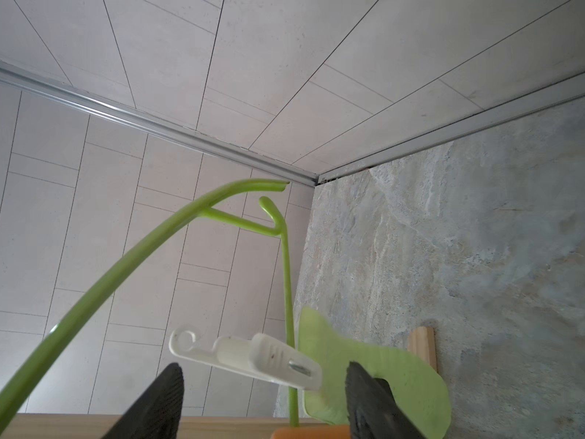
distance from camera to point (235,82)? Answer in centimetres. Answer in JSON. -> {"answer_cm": 39.0}
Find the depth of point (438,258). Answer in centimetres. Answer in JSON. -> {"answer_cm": 35.3}
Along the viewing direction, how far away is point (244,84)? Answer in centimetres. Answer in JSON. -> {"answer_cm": 39.2}
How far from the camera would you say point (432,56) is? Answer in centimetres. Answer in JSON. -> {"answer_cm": 30.2}
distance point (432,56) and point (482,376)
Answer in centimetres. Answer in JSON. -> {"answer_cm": 32.4}
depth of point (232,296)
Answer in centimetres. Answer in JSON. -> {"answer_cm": 63.6}
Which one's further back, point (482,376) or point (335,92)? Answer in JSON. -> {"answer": "point (335,92)"}
